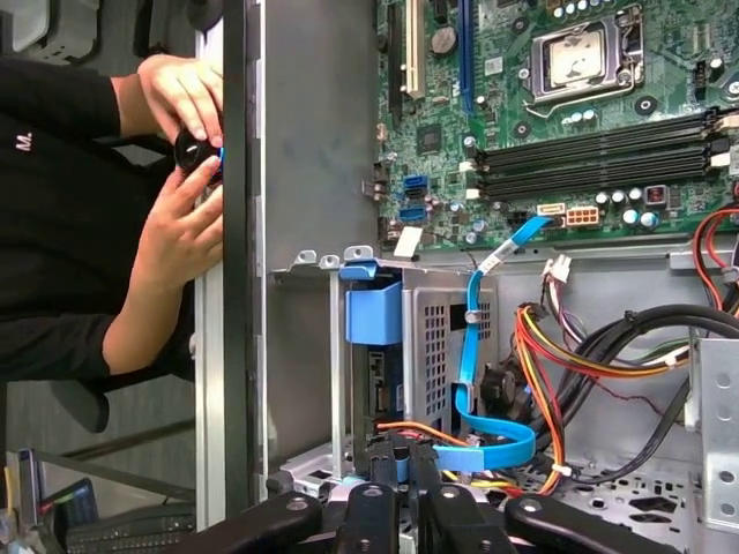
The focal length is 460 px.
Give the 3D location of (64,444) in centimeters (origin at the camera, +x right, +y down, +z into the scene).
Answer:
(-147.8, 78.8, 218.9)

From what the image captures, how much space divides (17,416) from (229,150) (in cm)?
303.7

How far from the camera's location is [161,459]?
5.740 ft

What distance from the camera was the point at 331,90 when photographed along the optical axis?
1.139ft

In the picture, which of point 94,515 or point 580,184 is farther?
point 94,515

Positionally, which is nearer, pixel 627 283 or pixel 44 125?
pixel 627 283

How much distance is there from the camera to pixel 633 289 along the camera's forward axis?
0.293 meters

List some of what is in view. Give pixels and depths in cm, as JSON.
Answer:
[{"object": "blue plastic clip", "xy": [372, 309], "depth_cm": 22.2}, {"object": "disk", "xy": [375, 394], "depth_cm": 22.5}]

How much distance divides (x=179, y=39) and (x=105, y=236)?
147.0 centimetres

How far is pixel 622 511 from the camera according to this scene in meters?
0.242

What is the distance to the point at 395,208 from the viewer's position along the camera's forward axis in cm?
38.0

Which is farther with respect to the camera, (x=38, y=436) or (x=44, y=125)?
(x=38, y=436)

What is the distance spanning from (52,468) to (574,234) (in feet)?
3.632

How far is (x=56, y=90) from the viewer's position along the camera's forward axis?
63.7cm

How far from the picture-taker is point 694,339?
0.757 ft

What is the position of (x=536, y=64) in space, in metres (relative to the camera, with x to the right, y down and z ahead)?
(0.116, -0.151, 0.313)

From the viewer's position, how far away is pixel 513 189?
1.045 ft

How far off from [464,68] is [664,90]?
5.25 inches
